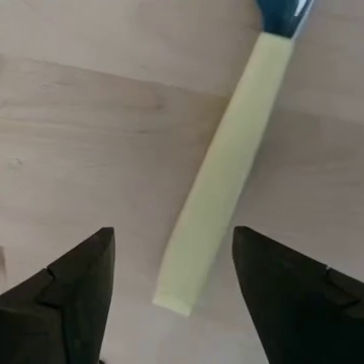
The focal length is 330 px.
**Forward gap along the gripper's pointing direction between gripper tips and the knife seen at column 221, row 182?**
0.4 in.

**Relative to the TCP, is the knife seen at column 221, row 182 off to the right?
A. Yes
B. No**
A

